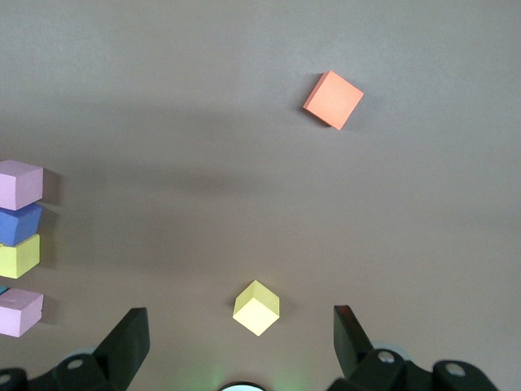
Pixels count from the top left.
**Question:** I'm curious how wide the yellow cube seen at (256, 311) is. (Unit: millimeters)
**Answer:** 82 millimeters

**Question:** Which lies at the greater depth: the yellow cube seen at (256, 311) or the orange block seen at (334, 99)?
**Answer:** the yellow cube

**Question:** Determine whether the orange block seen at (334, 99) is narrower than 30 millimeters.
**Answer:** no

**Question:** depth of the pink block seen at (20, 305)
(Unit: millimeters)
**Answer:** 597 millimeters

